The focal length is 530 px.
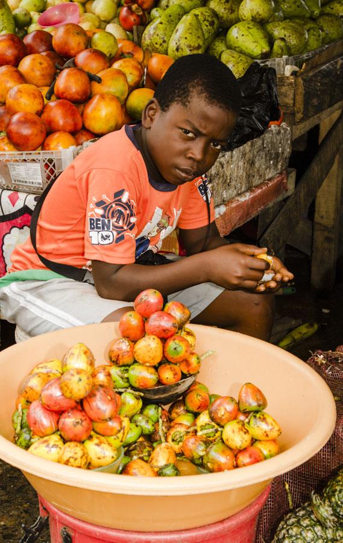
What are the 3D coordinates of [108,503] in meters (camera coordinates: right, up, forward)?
(-0.14, -0.50, 1.15)

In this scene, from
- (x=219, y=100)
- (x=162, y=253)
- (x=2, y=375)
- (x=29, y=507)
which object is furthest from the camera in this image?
(x=162, y=253)

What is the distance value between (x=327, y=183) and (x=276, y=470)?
4005 mm

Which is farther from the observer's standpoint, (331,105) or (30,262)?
(331,105)

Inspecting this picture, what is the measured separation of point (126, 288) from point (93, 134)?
5.45 ft

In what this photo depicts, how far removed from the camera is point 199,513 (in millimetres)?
1195

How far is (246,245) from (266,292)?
264 millimetres

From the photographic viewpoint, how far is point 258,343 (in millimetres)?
1641

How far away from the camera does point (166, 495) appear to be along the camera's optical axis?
43.0 inches

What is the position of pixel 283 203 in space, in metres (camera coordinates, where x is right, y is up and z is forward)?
(0.86, 0.52, 4.11)

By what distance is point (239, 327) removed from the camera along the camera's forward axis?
2.49 m

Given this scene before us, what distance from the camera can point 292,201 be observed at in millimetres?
3955

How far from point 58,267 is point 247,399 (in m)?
1.14

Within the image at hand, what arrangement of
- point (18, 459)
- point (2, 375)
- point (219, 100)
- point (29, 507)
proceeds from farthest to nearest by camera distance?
point (29, 507)
point (219, 100)
point (2, 375)
point (18, 459)

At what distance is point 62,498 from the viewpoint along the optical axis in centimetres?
122

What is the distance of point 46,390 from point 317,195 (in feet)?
13.1

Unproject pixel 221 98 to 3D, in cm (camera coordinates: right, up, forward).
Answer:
(18, 61, 188)

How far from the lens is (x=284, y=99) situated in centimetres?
380

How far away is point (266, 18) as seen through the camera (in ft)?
14.3

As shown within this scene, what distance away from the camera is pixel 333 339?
4.02 meters

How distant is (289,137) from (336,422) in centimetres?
248

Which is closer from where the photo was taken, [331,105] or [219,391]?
[219,391]

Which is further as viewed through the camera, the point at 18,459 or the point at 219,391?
the point at 219,391
